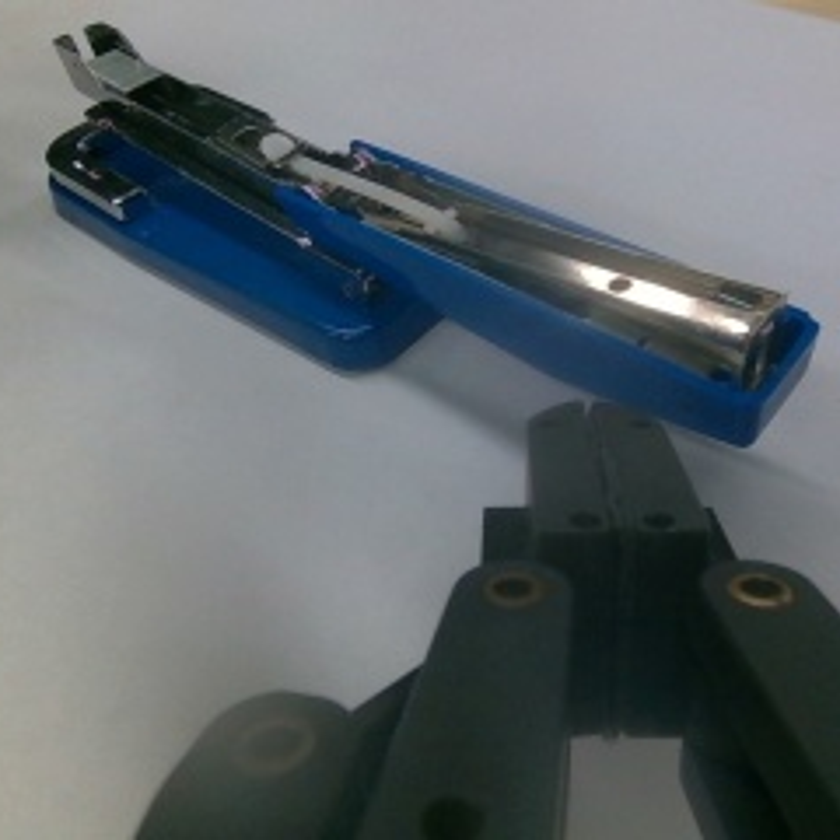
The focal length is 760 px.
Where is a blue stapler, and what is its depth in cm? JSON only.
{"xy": [344, 246], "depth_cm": 16.2}
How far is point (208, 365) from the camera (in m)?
0.176
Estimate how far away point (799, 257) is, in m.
0.189
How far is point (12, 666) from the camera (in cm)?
13.2
